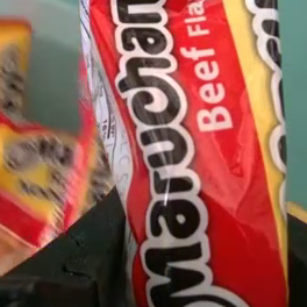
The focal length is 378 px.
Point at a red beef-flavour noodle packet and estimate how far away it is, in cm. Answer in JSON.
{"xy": [190, 120], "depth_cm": 6.8}
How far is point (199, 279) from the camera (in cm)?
6.5
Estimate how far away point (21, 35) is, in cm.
22.0
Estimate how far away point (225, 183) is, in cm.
6.6
